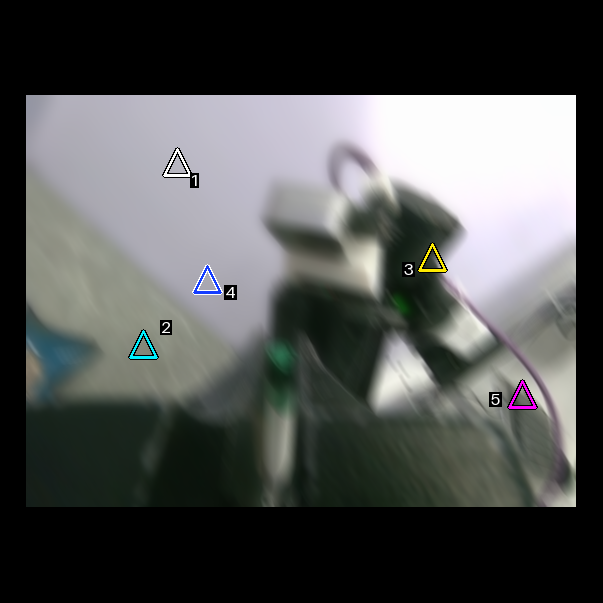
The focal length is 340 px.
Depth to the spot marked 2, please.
0.575 m.
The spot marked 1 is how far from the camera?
0.693 m.
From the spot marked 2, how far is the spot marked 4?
0.236 m.
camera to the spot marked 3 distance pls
0.272 m.
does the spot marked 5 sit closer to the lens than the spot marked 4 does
Yep.
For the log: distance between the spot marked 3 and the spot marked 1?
0.611 m.
